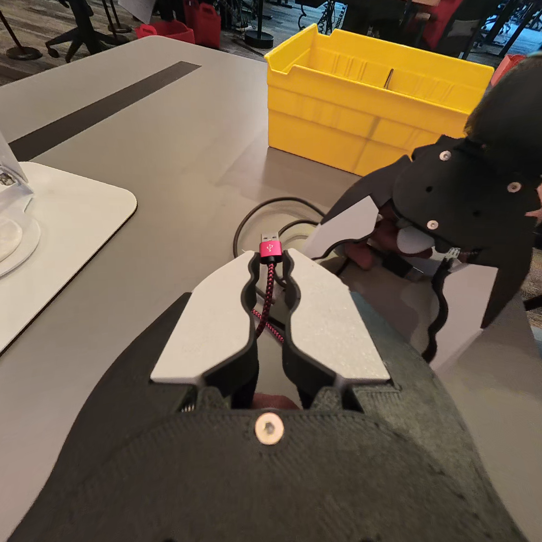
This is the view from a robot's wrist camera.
Prompt: Report the depth value at the spot at pixel (61, 261).
[A] 9 cm [B] 20 cm
Response: [B]

Prompt: what is distance of the spot at pixel (252, 183) to the camera
[A] 29 cm [B] 16 cm [C] 93 cm [D] 52 cm
Response: [A]

Prompt: How far away does the spot at pixel (370, 295) sit from the point where this was shot?
[A] 22 cm [B] 36 cm [C] 13 cm [D] 61 cm
Response: [A]

Prompt: Which is closer: the spot at pixel (85, 342), the spot at pixel (157, 362)?
[A] the spot at pixel (157, 362) [B] the spot at pixel (85, 342)
Response: [A]

